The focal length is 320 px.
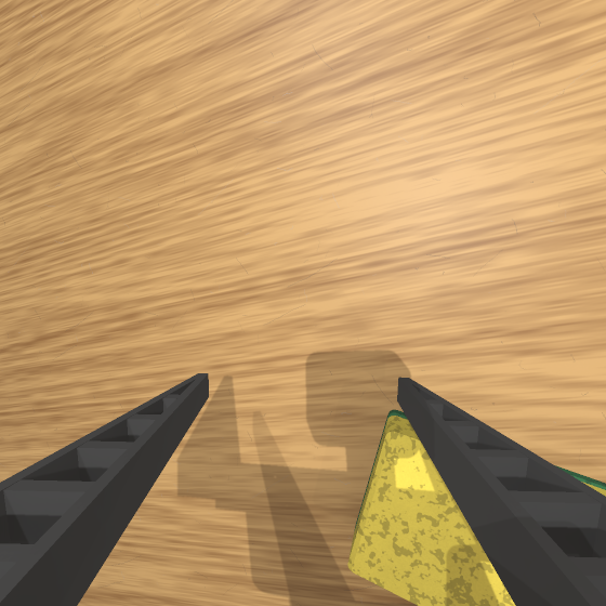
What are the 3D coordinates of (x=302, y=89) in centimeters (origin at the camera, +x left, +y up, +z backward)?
(0.0, 10.5, -15.8)

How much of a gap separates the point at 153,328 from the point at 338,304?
0.379 ft

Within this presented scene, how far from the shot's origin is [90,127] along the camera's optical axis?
0.20m

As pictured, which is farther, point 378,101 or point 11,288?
point 11,288

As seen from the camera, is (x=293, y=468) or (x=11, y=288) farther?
(x=11, y=288)

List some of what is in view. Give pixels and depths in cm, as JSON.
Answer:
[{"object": "sponge", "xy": [422, 529], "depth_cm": 12.9}]

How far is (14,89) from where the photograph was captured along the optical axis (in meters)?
0.22

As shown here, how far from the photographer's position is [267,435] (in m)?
0.18

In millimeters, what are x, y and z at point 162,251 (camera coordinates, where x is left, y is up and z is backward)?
(83, 30, -189)

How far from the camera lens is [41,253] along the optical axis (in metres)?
0.22

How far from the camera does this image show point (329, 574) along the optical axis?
171mm

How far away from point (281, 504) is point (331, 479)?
3.4 cm

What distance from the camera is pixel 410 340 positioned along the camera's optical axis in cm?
15.1

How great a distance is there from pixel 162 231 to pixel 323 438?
148mm

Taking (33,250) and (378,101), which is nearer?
(378,101)

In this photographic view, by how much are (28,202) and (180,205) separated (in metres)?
0.12

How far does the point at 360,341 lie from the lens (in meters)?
0.16

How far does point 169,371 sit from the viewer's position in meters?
0.19
